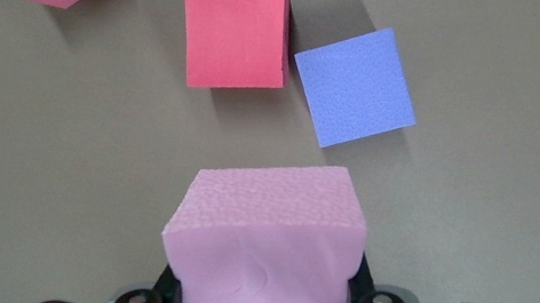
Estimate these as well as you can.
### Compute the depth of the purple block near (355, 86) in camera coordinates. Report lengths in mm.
268 mm

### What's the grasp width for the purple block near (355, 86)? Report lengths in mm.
60 mm

